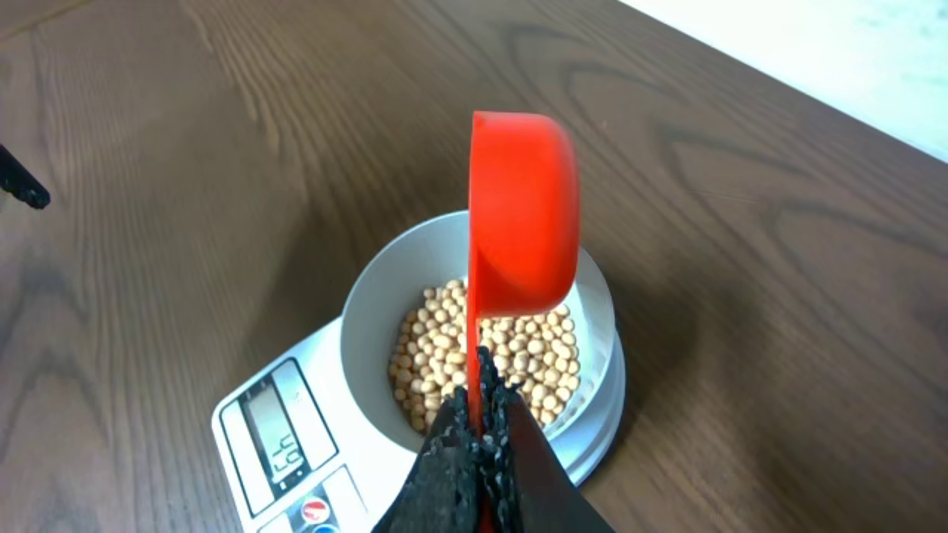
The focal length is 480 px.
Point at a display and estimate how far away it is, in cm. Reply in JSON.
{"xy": [271, 424], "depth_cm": 26.6}
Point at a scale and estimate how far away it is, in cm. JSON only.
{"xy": [314, 467], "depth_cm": 24.9}
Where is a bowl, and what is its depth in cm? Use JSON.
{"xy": [422, 259], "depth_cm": 24.7}
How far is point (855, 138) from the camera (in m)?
0.324
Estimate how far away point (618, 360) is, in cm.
23.4
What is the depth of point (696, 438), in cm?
24.2
